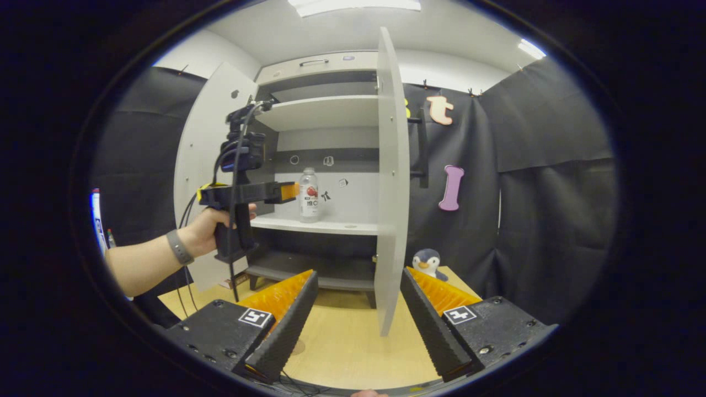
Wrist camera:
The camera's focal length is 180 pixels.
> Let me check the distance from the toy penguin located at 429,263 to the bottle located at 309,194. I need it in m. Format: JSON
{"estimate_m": 0.510}
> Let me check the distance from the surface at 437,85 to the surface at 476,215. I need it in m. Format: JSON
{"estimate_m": 1.106}
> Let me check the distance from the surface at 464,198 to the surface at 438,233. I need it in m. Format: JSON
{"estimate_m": 0.295}
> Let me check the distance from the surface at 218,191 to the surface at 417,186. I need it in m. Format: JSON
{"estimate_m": 0.982}
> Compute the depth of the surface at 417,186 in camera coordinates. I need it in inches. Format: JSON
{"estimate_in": 38.7}
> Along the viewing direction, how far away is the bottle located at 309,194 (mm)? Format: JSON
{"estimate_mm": 564}
